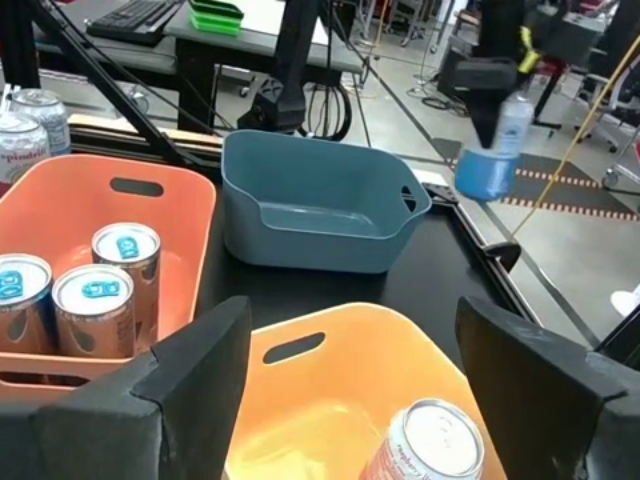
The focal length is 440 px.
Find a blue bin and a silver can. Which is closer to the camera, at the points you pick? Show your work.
Blue bin: pixel (319, 212), depth ~ 72.1 cm
Silver can: pixel (36, 102), depth ~ 55.2 cm
Depths: 55.2 < 72.1
Closer to the camera: silver can
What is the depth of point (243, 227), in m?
0.538
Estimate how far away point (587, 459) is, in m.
0.063
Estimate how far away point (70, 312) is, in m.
0.287
